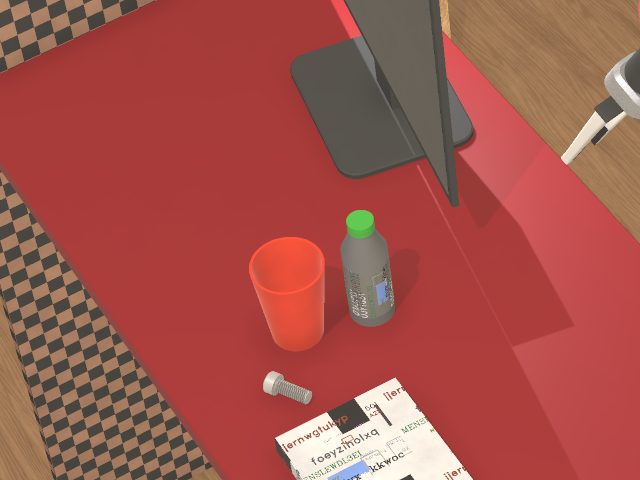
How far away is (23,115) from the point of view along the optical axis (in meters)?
3.386

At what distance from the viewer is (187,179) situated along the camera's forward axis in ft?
10.783

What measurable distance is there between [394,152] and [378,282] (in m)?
0.260

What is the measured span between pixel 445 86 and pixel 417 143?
0.318 metres

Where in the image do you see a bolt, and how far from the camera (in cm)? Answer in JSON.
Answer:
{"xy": [285, 388], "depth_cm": 303.9}

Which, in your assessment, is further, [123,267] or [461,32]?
[461,32]

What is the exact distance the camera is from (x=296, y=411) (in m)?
3.039

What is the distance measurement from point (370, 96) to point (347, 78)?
4.3cm

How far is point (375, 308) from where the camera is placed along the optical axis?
10.121 ft

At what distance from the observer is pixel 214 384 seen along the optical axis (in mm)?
3076

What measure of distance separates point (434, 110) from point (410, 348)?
26.8 centimetres

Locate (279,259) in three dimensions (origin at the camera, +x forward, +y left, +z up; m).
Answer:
(3.074, 0.045, -0.022)

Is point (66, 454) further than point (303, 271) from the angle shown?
Yes

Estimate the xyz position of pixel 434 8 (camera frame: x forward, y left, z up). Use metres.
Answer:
(2.873, -0.118, 0.239)

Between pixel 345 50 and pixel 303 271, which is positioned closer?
pixel 303 271

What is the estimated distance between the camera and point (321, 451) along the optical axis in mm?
2972

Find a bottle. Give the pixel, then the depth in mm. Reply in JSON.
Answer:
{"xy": [367, 271], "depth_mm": 3037}

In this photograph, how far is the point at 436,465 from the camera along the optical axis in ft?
9.657

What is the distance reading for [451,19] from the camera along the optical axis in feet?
15.607
